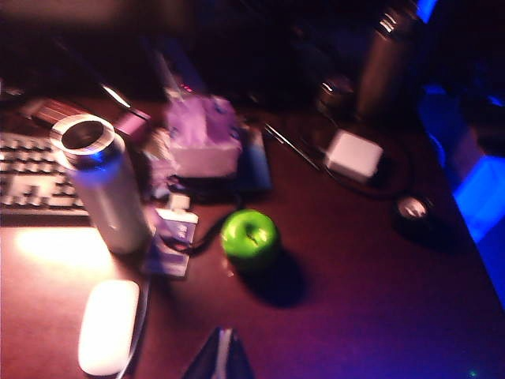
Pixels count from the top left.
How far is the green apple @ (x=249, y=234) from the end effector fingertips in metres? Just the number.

0.378

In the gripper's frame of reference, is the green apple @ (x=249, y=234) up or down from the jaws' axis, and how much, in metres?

down by 0.201

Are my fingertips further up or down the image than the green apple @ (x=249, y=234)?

down

